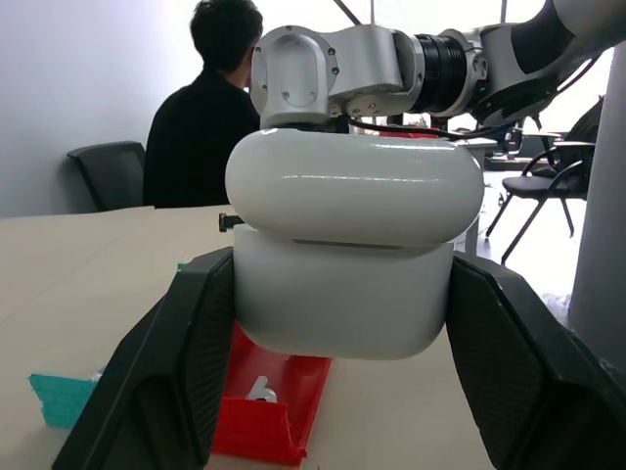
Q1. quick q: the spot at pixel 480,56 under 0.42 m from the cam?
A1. yes

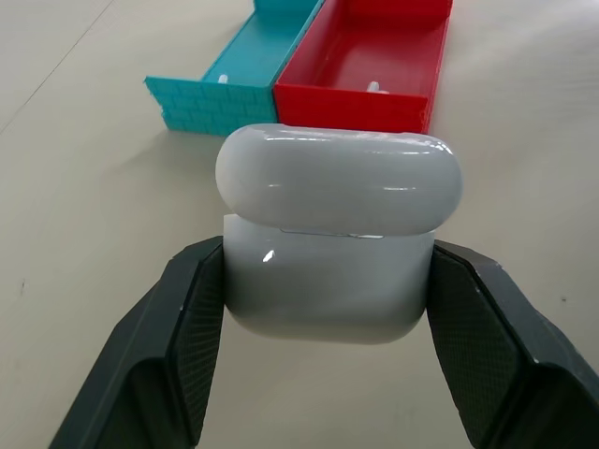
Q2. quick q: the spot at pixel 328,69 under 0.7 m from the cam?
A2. yes

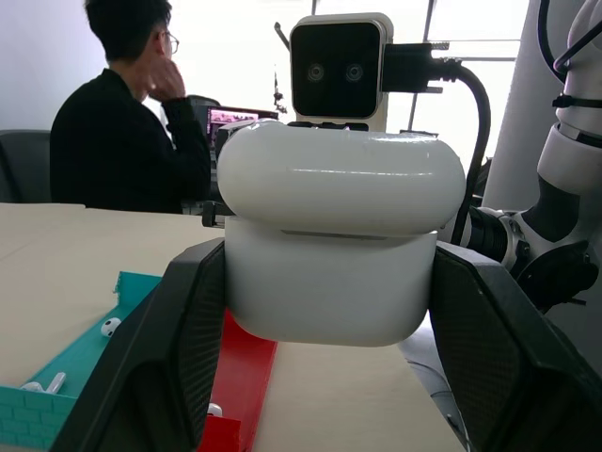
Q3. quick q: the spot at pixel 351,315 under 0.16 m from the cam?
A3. yes

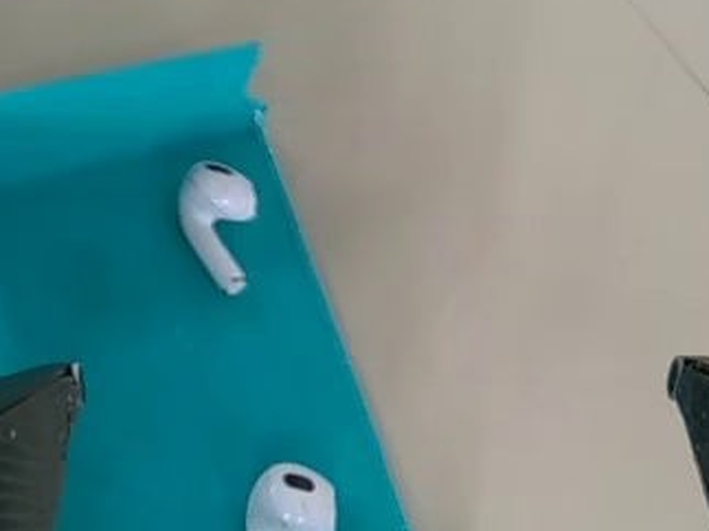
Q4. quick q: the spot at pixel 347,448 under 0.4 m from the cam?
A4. yes

